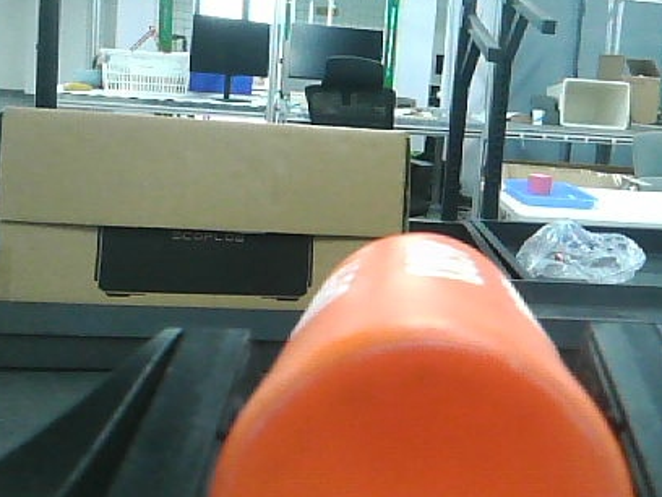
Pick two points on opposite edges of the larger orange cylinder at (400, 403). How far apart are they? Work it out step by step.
Actual span ≈ 3.6 cm
Opposite edges: (247, 403), (593, 403)
Span in the image = 593 − 247 = 346 px
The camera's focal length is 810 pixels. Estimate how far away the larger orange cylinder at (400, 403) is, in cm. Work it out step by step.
Depth = focal length × actual span ÷ span in the image = 810 × 3.6 ÷ 346 = 8.4 cm
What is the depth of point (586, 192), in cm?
228.5
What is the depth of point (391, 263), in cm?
11.5
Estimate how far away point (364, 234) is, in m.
0.948
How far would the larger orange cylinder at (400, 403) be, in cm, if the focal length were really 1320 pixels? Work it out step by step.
Depth = focal length × actual span ÷ span in the image = 1320 × 3.6 ÷ 346 = 13.7 cm
